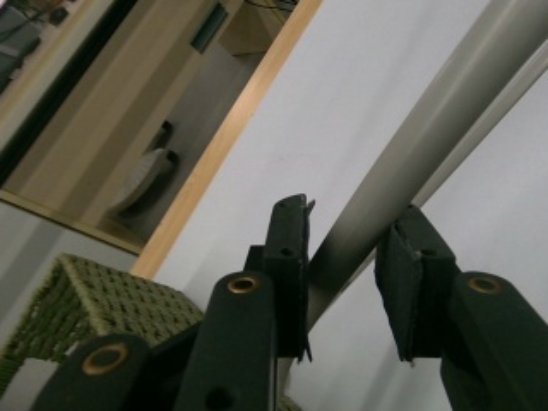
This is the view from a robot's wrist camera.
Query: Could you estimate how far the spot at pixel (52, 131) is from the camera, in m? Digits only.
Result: 1.255
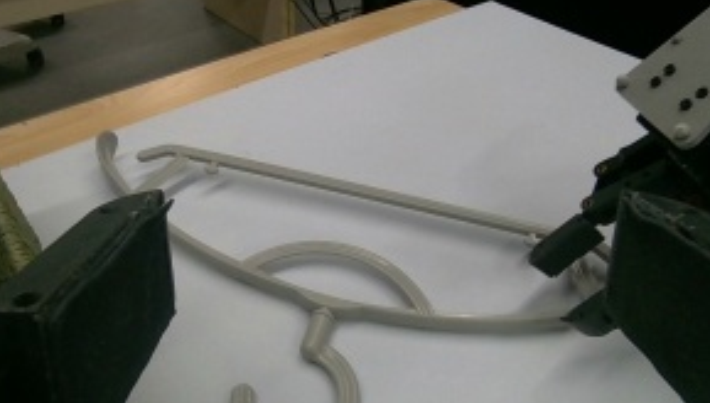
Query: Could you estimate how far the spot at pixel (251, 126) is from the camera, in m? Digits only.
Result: 0.459
